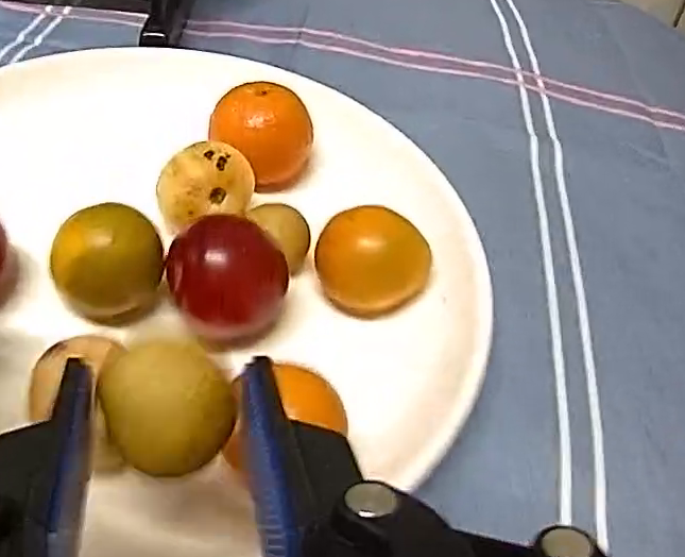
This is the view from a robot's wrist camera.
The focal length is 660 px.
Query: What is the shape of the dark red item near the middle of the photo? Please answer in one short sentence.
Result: The dark red item is round, like a ball.
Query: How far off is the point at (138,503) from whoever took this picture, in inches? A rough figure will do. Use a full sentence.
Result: Measured from the camera, the point at (138,503) is 7 inches away.
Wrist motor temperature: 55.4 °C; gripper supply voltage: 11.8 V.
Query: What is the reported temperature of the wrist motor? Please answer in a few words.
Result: 55.4 °C
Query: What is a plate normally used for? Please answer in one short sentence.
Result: A plate is normally used for holding or serving food.
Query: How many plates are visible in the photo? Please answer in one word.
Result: One
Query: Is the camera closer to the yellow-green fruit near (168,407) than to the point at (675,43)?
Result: Yes.
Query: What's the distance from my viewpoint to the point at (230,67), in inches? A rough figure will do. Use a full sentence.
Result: In camera coordinates, the point at (230,67) has a depth of 12 inches.
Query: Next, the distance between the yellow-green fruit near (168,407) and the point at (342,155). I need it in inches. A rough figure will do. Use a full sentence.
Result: In the real scene, the yellow-green fruit near (168,407) and the point at (342,155) are separated by 7 inches, point to point.
